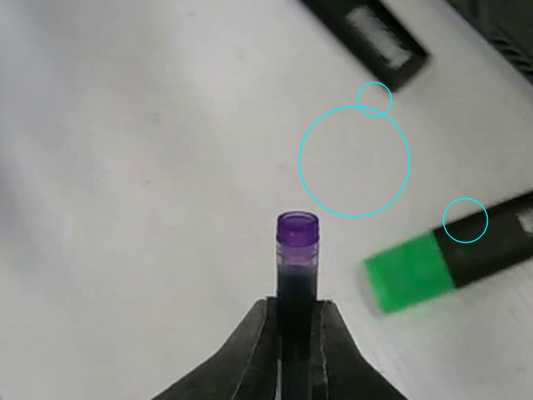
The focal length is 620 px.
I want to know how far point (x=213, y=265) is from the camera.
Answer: 0.301 metres.
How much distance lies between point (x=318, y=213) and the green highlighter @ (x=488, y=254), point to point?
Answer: 0.081 metres.
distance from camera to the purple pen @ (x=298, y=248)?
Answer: 0.135 metres.
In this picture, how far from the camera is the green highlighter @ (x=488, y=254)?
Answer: 0.242 metres.
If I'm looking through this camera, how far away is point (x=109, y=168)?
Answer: 0.333 metres.
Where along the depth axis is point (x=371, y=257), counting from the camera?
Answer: 0.263 metres.
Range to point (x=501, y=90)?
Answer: 0.264 metres.
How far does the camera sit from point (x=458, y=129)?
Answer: 0.268 metres.
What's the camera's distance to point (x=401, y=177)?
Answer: 0.274 metres.
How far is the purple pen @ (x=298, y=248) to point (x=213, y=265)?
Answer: 0.171 metres.
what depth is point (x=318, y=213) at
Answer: 0.286 metres.
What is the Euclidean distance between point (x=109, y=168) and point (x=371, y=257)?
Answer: 0.150 metres.
